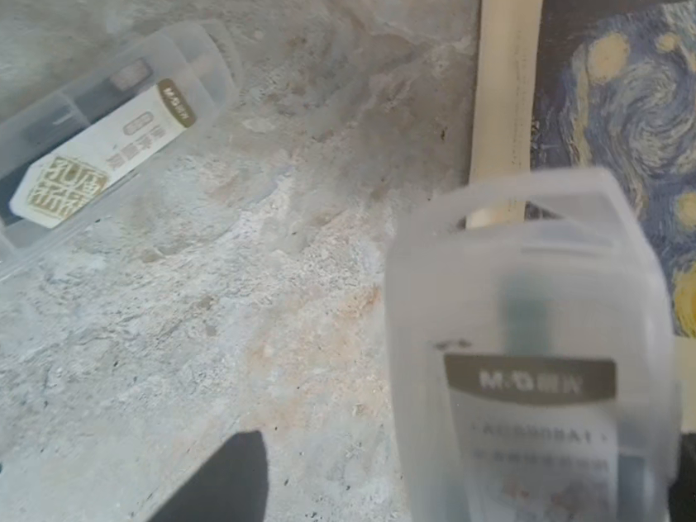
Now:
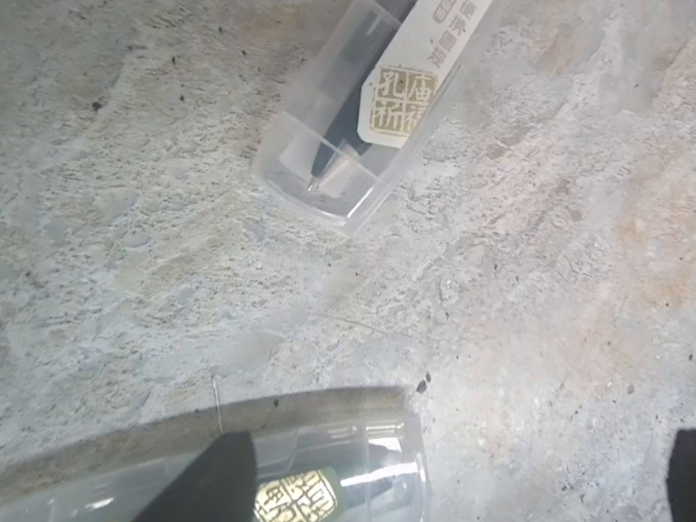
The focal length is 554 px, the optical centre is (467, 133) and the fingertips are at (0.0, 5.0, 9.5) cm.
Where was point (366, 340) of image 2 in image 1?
out of view
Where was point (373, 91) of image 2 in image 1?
[40, 172]
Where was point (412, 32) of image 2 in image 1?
[98, 135]
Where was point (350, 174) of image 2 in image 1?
out of view
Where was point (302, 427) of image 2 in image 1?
out of view
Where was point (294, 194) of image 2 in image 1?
out of view
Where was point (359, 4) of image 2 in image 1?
[55, 97]
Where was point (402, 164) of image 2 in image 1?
[48, 244]
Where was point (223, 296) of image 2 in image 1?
out of view
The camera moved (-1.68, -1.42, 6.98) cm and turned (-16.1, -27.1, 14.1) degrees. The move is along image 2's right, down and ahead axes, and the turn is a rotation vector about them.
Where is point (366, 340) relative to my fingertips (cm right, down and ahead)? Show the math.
Same point in image 1: out of view, so can't triangulate
Estimated depth ≈ 19.9 cm
Right of the camera ≈ -3.6 cm
Down from the camera ≈ 6.9 cm
Offset = (right, down, depth) - fingertips = (-3.6, 6.9, 19.9) - (0.0, 5.0, 9.5) = (-3.6, 1.9, 10.4) cm
Would the fingertips close on that exact spot? no
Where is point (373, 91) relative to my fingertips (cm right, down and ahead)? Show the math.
Same point in image 1: (40, 172)
Lens distortion: small, but non-square pixels can throw off triangulation
Estimated depth ≈ 18.0 cm
Right of the camera = (x - centre x) × depth / focal length = (373 - 467) × 18.0 / 554 = -3.1 cm
Down from the camera = (y - centre y) × depth / focal length = (91 - 133) × 18.0 / 554 = -1.4 cm
Offset = (right, down, depth) - fingertips = (-3.1, -1.4, 18.0) - (0.0, 5.0, 9.5) = (-3.1, -6.4, 8.5) cm
Would the fingertips close on that exact spot? no
